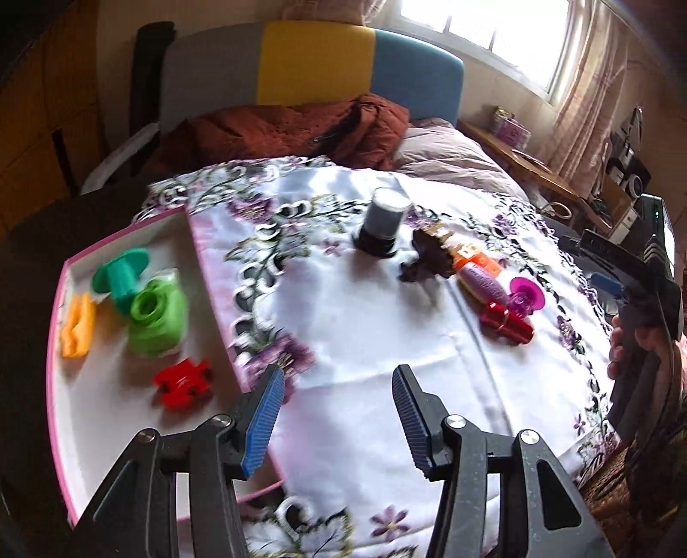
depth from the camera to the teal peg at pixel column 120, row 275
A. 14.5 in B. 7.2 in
B
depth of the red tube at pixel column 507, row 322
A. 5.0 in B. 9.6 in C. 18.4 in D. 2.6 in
B
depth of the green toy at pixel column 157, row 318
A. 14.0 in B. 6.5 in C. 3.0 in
B
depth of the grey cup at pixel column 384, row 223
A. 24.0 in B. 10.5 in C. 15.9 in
B
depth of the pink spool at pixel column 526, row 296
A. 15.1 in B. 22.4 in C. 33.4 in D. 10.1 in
D
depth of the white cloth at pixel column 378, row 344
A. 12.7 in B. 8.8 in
B
